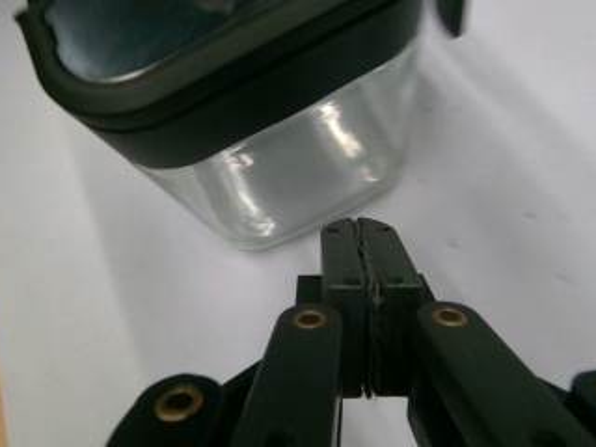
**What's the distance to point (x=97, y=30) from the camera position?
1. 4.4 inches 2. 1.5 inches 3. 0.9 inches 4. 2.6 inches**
4

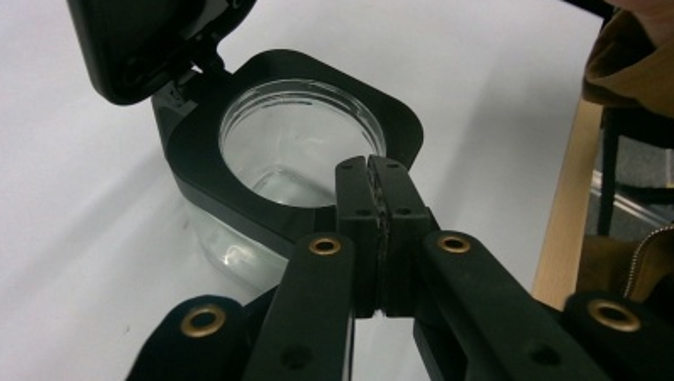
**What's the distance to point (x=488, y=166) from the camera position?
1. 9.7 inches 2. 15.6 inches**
1

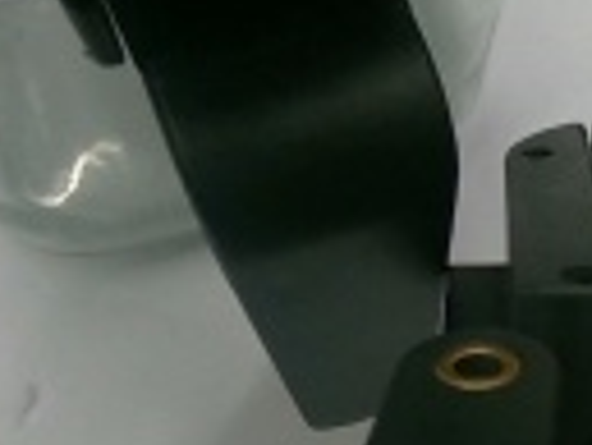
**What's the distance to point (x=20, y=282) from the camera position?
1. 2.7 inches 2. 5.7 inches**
2

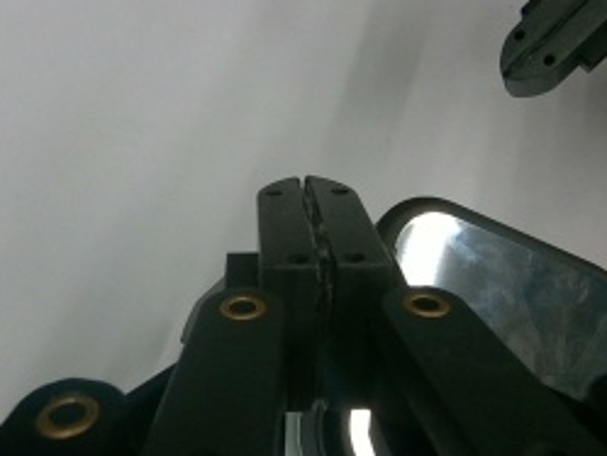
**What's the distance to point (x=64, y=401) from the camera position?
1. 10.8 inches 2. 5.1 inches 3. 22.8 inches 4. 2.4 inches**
4

